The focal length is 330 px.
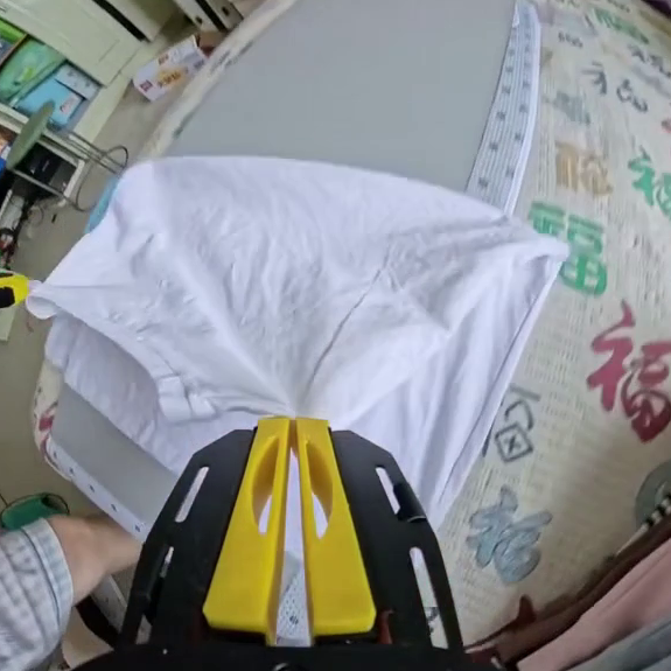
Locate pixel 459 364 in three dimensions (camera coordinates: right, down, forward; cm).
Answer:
(13.9, 2.7, 35.7)

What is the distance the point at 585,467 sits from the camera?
0.304 meters

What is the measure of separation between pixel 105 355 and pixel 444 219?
0.552 meters

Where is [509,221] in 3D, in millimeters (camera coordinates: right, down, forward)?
(226, -160, 401)

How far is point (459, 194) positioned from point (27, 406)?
258.7 centimetres

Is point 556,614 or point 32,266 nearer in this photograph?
point 556,614

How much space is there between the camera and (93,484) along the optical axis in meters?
0.440

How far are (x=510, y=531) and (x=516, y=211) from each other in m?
0.405

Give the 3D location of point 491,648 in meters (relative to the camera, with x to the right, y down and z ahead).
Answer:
(0.215, 0.362, 0.254)

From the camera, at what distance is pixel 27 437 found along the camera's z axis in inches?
59.88

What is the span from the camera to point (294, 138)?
51.8 cm

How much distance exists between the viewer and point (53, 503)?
4.166 feet

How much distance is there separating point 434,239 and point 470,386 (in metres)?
0.184

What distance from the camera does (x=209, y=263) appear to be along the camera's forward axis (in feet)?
1.510

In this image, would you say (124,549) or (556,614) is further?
(124,549)

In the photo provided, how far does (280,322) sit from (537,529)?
0.395 m

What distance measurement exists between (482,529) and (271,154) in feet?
2.029

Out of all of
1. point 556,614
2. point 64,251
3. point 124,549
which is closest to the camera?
point 556,614

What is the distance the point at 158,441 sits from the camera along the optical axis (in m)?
0.422

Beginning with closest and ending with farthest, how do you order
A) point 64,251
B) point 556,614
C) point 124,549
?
point 556,614, point 124,549, point 64,251

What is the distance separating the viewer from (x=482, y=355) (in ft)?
1.173

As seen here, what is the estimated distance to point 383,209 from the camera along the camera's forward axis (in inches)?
16.91

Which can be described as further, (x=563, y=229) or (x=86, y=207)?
(x=86, y=207)
